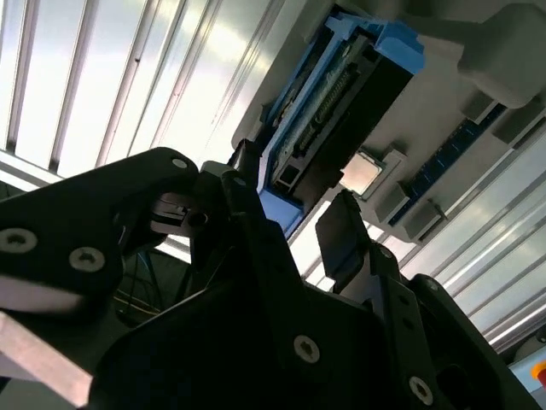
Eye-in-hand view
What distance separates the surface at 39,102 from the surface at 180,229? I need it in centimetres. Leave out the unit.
27.4
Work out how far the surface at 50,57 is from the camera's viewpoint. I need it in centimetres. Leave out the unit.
27.1
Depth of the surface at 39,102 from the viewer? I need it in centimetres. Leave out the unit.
29.1
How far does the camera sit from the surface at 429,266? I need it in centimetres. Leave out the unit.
36.6
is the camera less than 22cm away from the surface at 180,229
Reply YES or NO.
YES.
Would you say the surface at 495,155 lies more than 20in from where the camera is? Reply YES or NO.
NO.
